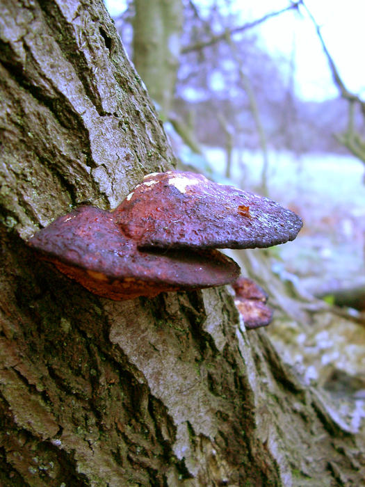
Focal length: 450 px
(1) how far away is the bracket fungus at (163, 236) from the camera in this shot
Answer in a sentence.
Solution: The z-distance from the camera to the bracket fungus at (163, 236) is 239 mm.
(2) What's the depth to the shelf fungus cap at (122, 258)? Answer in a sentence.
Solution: From the lens, the shelf fungus cap at (122, 258) is about 228 mm away.
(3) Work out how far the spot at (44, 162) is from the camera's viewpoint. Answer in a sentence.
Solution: Seen from the camera, the spot at (44, 162) lies at a depth of 260 mm.
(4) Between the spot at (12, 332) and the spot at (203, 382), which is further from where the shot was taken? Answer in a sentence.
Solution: Of the two, the spot at (203, 382) and the spot at (12, 332), the farther is the spot at (203, 382).
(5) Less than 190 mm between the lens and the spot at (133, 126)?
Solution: no
